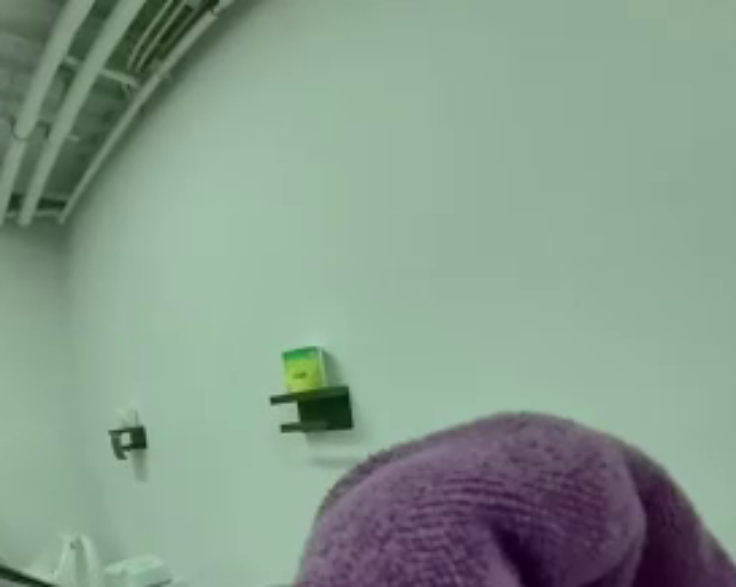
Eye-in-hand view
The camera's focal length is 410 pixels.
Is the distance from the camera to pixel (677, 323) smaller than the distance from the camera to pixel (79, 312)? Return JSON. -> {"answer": true}
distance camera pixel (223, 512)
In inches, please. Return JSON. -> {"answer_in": 45.2}
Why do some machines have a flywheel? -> A flywheel stores rotational energy and helps keep the machine's speed steady.
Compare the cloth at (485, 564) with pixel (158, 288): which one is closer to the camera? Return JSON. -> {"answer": "cloth at (485, 564)"}
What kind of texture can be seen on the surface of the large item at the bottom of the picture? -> Fine ribbed lines
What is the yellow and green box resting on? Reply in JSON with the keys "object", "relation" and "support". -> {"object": "yellow and green box", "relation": "on", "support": "dark wall-mounted shelf"}
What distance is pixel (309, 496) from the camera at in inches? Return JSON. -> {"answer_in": 36.7}
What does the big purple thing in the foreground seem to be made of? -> Soft fabric
